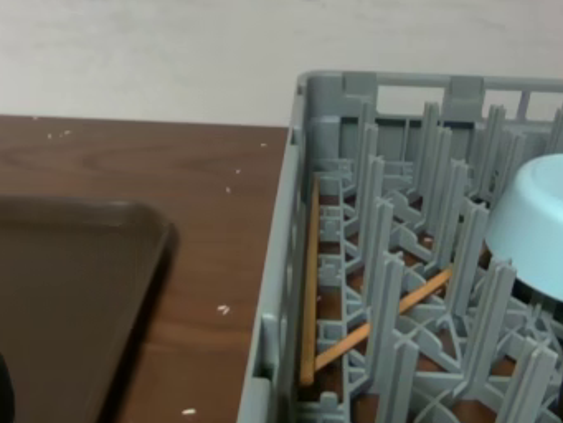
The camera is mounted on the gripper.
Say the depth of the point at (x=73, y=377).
The point at (x=73, y=377) sits about 30.7 cm away.
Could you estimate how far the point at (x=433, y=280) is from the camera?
I'd estimate 34.3 cm.
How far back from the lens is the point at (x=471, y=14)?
The point at (x=471, y=14) sits about 53.1 cm away.
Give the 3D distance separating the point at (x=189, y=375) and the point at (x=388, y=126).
The distance is about 29.7 cm.
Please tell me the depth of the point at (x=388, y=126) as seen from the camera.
About 49.7 cm from the camera.
